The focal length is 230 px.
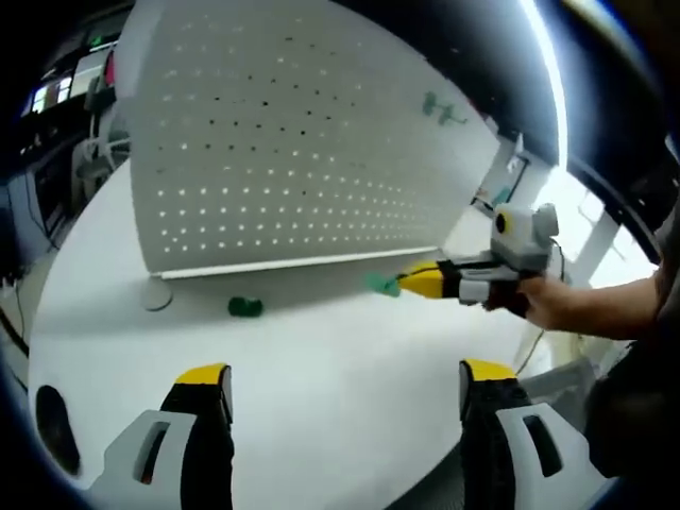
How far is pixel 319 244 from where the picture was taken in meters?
0.366

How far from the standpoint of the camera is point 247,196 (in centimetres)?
24.4

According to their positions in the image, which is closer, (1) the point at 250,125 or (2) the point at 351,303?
(1) the point at 250,125

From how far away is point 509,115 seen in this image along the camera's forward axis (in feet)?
8.958

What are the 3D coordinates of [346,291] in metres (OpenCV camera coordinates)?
(0.005, 0.050, 0.357)

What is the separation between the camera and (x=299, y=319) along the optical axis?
11.21 inches

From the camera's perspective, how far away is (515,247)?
17.9 centimetres

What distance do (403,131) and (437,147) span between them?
97mm

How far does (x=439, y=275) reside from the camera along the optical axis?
0.218 metres

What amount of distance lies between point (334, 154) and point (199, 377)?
273 mm

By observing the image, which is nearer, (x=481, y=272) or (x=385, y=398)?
(x=481, y=272)

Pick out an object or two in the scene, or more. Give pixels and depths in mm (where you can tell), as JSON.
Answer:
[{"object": "green hook", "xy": [379, 285]}, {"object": "white table", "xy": [319, 393], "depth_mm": 212}, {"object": "pegboard", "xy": [287, 159], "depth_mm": 240}]

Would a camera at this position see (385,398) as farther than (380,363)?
No

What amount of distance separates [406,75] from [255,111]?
205 millimetres

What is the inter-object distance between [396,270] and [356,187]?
0.689 feet

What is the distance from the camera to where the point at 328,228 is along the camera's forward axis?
1.157ft

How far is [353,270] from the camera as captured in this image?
41.0 centimetres

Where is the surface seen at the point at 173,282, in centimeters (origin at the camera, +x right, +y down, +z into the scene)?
(-23.3, 3.0, 24.5)
